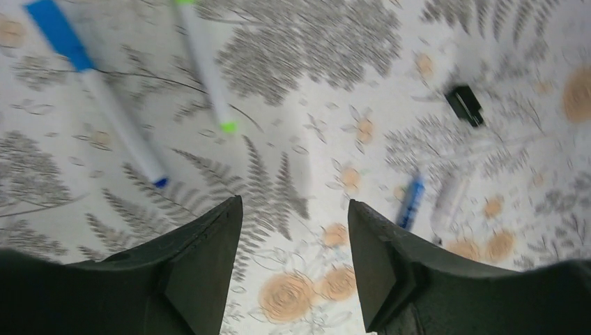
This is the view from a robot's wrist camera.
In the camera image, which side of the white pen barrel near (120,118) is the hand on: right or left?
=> Right.
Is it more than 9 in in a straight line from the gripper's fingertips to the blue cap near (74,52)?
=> No.
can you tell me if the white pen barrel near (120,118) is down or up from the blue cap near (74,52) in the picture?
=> Down.
